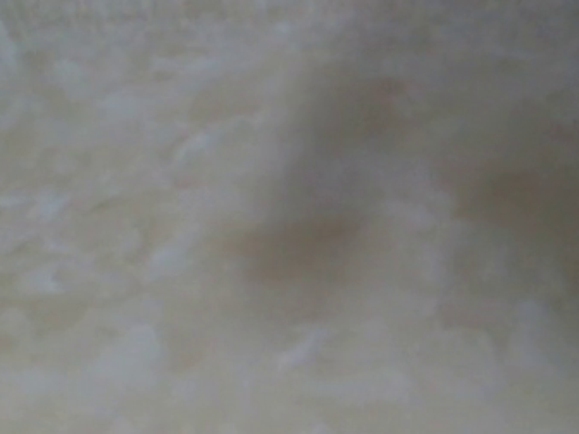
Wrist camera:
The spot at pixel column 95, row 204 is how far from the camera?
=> 0.244 m
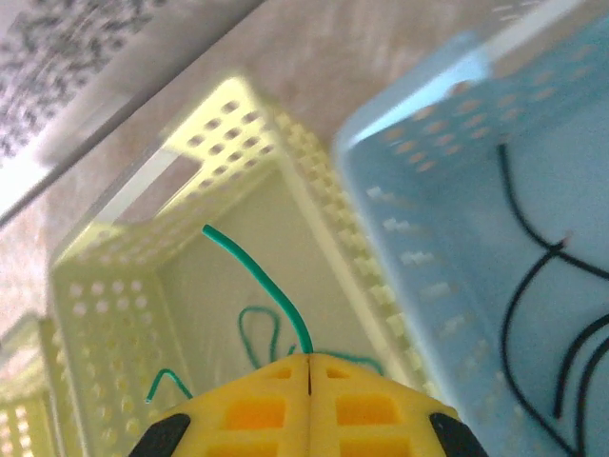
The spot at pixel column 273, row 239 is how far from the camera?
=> 0.260 m
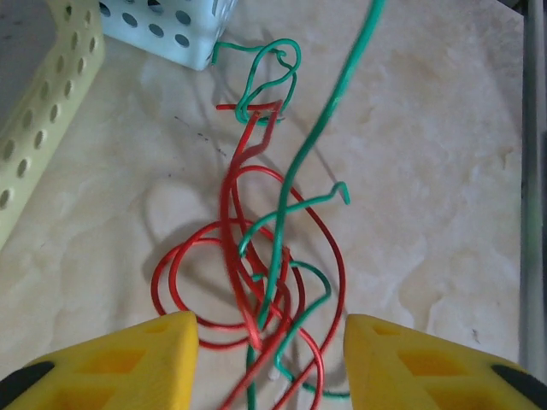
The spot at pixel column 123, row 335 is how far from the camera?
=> 0.076 m
